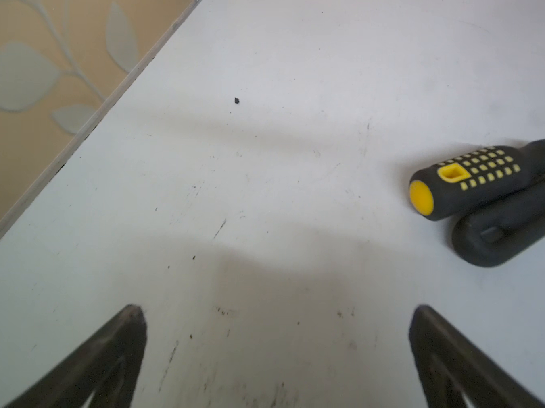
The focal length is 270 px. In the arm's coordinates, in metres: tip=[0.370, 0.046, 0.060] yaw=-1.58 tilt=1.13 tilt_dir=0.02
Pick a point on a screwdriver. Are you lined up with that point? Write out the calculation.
Screwdriver: pixel (478, 177)
Going straight down, the gripper lands at: (284, 344)
Gap right in the image ≈ 0.104 m
Gap up in the image ≈ 0.063 m
Image right, in the arm's axes = (cos(yaw), sin(yaw)) = (cos(-1.58), sin(-1.58)) = (-0.009, -1.000)
Image up, in the arm's axes = (-sin(yaw), cos(yaw)) = (1.000, -0.009)
Move = gap right · image right + gap up · image up = 0.104 · (-0.009, -1.000) + 0.063 · (1.000, -0.009) = (0.062, -0.105) m
Target = tip + move = (0.370, 0.046) + (0.062, -0.105) = (0.432, -0.059) m
Distance to move = √(0.062² + (-0.105)²) = 0.122 m
Lined up (within 0.02 m)? 0.122 ≥ 0.02, so no
